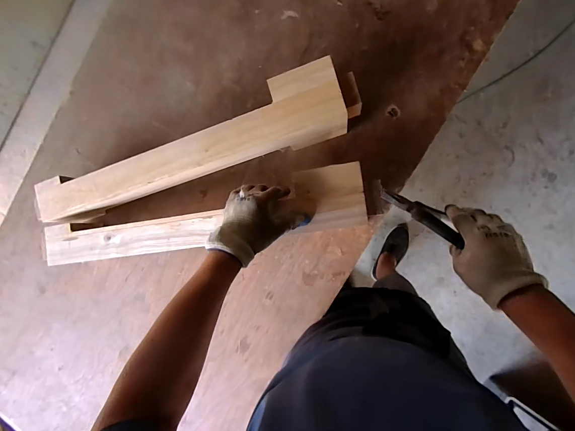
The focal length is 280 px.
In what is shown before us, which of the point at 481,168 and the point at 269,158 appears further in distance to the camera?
the point at 481,168

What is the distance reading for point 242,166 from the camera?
63.5 centimetres

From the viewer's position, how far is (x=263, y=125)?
1.670 feet

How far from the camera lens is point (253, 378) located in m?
0.618

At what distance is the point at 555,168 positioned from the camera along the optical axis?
44.00 inches

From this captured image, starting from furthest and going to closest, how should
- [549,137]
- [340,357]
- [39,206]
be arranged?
[549,137] → [39,206] → [340,357]

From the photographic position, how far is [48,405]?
697mm

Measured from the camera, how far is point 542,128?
112.5cm

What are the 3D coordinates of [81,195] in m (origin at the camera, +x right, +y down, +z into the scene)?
(-0.426, -0.041, 0.583)

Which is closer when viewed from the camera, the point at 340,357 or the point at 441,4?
the point at 340,357

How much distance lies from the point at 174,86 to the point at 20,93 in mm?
1705

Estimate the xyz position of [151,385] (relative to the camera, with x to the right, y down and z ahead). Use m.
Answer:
(-0.147, 0.185, 0.305)

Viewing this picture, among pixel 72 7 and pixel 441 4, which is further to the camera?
pixel 72 7

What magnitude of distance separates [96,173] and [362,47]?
2.002ft

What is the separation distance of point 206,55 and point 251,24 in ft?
0.404

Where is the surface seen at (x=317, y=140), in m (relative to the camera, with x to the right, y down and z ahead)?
(0.063, -0.157, 0.592)

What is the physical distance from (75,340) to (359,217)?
2.457 ft

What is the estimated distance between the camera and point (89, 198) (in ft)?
1.893

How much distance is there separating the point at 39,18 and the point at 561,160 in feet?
8.597

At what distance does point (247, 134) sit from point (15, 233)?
2.314 feet

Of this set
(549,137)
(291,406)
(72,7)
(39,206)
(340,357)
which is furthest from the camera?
(72,7)

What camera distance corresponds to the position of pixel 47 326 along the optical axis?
728 mm

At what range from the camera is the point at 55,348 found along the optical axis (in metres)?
0.726
